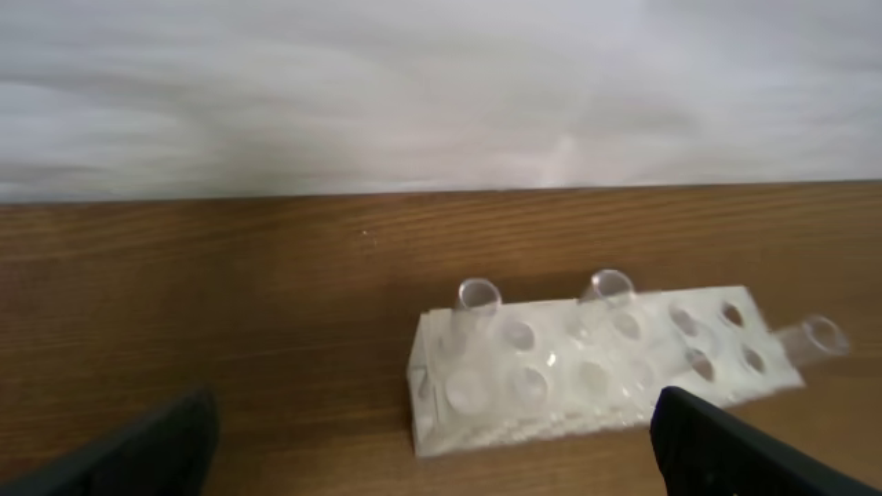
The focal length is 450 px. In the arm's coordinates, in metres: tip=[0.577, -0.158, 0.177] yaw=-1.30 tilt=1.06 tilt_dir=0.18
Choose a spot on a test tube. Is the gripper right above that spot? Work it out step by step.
Test tube: at (819, 336)
Spot straight below the gripper: (392, 492)
Gap right in the picture ≈ 0.319 m
Gap up in the picture ≈ 0.124 m
Picture right, in the arm's axes = (cos(yaw), sin(yaw)) = (cos(-1.30), sin(-1.30)) = (0.267, -0.964)
Picture up, in the arm's axes = (-sin(yaw), cos(yaw)) = (0.964, 0.267)
Move = gap right · picture right + gap up · picture up = 0.319 · (0.267, -0.964) + 0.124 · (0.964, 0.267) = (0.205, -0.274) m
New position = tip + move = (0.577, -0.158) + (0.205, -0.274) = (0.782, -0.432) m
Length of the move = √(0.205² + (-0.274)²) = 0.342 m
Lined up (within 0.02 m)? 0.342 ≥ 0.02, so no
